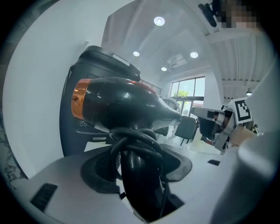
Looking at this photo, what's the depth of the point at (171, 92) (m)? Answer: 6.495 metres
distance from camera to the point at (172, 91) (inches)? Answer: 251.1 inches
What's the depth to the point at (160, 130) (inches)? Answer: 42.7 inches
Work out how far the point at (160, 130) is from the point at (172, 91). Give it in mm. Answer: 6610 millimetres
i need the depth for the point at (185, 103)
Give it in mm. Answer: 4973 millimetres
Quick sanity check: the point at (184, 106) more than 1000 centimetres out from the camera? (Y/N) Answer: N
